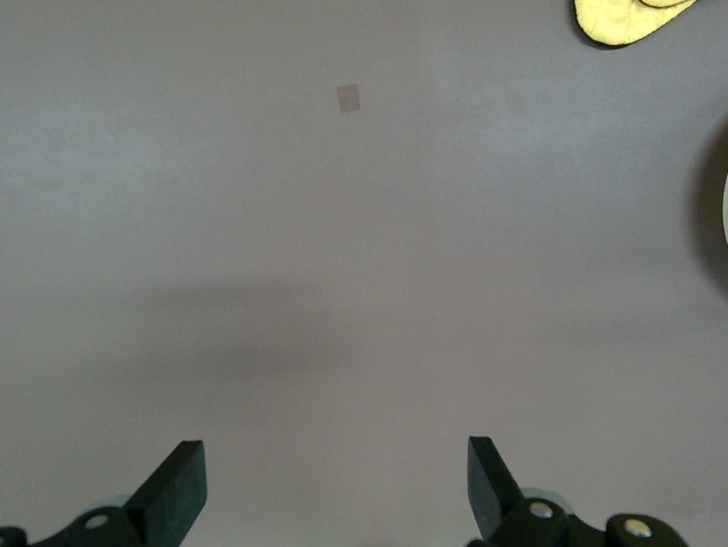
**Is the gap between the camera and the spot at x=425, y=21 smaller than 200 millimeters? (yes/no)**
no

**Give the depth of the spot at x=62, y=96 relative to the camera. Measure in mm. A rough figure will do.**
535

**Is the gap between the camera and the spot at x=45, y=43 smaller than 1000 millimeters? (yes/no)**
yes

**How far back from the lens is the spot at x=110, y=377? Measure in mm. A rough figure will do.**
595

